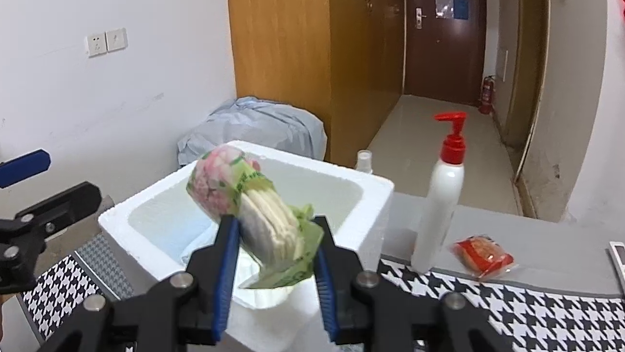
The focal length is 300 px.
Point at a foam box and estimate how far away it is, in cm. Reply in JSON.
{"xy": [274, 349], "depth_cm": 11.3}
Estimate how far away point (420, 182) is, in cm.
179.1
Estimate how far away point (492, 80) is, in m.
2.696
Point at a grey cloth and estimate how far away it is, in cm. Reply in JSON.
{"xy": [271, 124], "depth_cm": 139.8}
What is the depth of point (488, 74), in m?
2.813
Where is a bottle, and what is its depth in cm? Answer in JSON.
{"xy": [446, 183], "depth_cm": 27.0}
